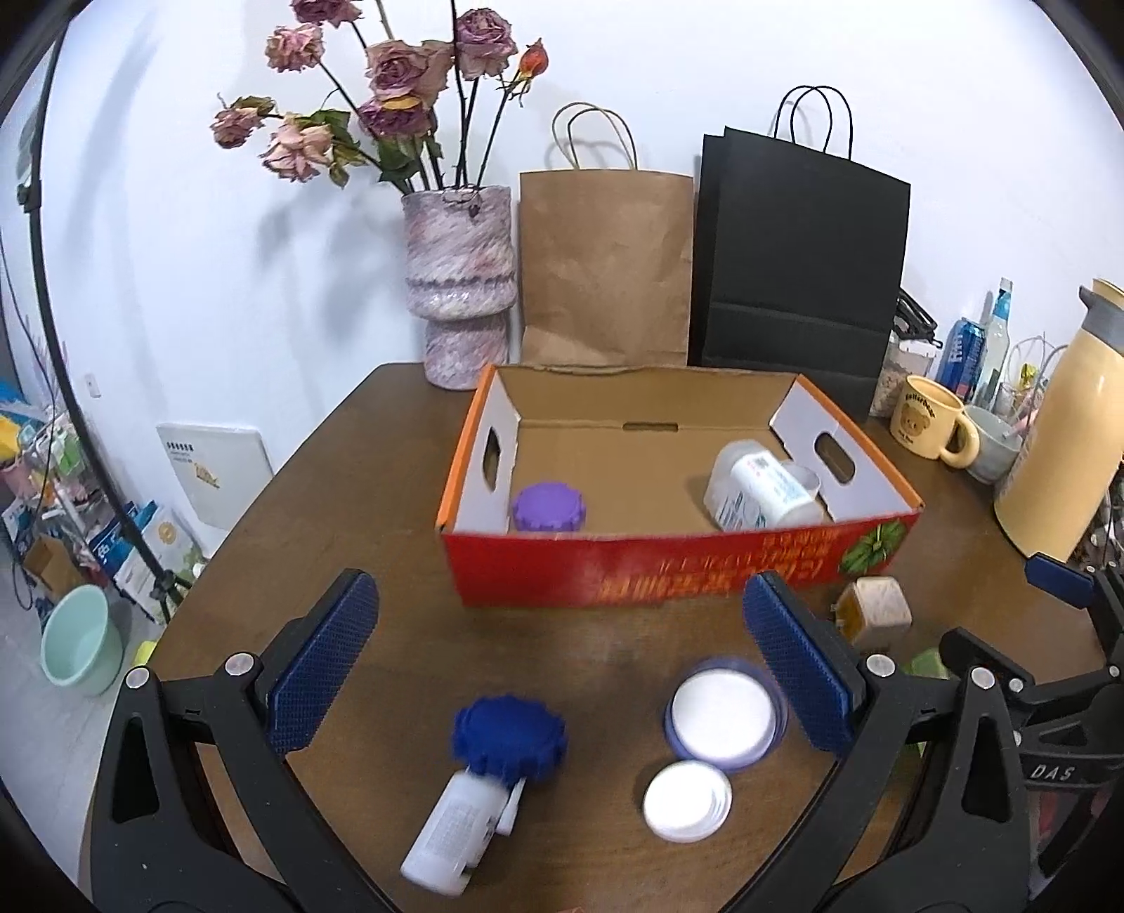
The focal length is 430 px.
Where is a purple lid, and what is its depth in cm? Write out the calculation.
Position in the image: (549, 506)
Edge pixels: (511, 507), (586, 507)
Size in pixels = 586 - 511 = 75 px
Actual size ≈ 5.5 cm
Depth = focal length · actual size / size in pixels = 430 · 5.5 / 75 = 31.5 cm
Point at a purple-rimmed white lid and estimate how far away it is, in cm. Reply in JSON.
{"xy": [723, 712], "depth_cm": 18.9}
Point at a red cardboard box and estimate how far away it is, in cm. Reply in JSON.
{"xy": [674, 573], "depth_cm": 23.7}
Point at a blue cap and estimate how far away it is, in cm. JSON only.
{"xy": [485, 766], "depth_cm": 14.5}
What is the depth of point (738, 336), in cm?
44.4
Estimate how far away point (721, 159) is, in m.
0.355
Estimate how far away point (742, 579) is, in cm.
24.6
